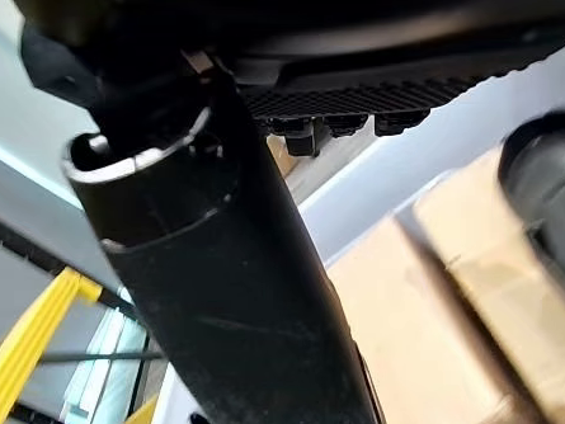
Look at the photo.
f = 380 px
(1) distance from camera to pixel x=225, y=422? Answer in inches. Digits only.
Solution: 2.7
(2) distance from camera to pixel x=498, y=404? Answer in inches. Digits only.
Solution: 9.6
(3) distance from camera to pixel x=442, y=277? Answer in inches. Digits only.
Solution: 13.6
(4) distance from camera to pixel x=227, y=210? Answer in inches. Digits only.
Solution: 2.1
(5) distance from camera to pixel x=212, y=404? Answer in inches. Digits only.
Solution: 2.7
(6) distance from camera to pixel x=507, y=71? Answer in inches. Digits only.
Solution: 2.3
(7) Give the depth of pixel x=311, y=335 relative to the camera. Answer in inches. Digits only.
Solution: 2.4
